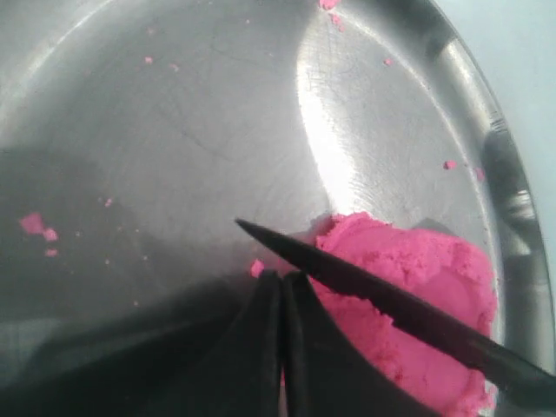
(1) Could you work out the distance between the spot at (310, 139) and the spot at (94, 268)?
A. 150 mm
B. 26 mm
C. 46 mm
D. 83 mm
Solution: D
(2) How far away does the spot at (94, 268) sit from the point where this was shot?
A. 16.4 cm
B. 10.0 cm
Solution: B
